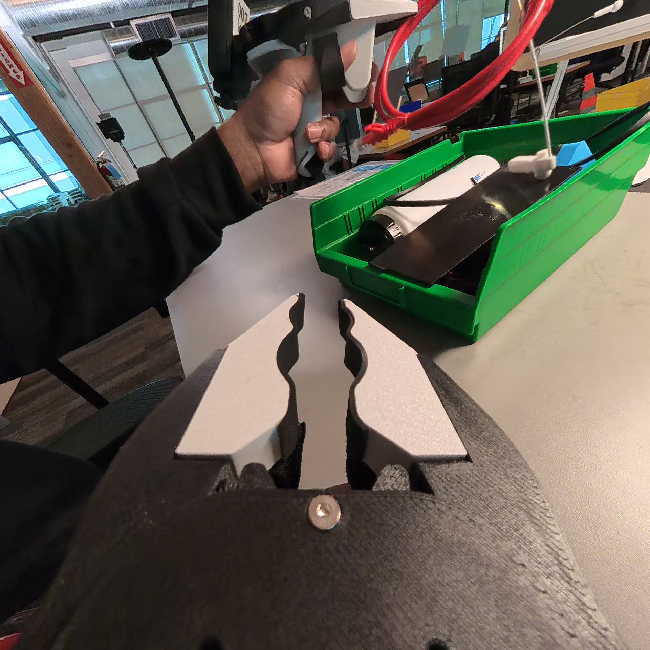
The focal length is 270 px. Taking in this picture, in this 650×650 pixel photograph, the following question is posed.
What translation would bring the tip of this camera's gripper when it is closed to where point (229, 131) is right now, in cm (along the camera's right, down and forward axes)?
(-9.0, -17.3, 11.1)

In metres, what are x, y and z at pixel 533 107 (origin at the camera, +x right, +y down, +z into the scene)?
(3.204, -3.339, 4.193)

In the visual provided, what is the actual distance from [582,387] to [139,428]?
0.238 metres

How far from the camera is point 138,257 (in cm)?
29.0

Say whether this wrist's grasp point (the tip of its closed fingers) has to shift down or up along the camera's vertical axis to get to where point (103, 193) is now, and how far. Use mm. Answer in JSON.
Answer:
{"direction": "up", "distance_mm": 1112}

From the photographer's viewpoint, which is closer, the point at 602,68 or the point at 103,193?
the point at 103,193

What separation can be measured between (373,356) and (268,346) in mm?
37

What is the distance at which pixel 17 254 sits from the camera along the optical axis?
0.262 m

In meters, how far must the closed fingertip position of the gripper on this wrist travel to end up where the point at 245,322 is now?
0.220

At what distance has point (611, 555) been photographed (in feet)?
0.388

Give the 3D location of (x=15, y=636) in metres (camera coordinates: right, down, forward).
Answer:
(-0.206, 0.208, 0.182)

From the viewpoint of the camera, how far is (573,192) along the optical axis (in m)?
0.191

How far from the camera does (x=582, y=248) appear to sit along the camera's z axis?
11.17 inches

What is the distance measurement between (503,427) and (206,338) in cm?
31.8

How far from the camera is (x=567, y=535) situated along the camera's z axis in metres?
0.126

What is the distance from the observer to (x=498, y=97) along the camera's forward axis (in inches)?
121.51

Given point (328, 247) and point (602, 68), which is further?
point (602, 68)

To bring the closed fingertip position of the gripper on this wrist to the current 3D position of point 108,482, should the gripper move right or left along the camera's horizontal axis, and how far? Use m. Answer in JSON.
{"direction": "left", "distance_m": 0.044}

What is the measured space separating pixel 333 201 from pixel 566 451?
0.982ft

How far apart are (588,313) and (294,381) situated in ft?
0.814

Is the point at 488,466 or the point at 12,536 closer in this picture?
the point at 488,466

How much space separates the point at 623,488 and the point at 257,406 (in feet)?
0.604

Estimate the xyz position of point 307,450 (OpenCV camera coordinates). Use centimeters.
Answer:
(-1.2, 8.9, 19.3)

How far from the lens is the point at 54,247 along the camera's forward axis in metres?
0.270

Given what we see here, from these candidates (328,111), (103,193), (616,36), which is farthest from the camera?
(103,193)

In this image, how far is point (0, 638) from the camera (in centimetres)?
17.8

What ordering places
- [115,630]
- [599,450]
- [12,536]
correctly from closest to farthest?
[115,630], [599,450], [12,536]
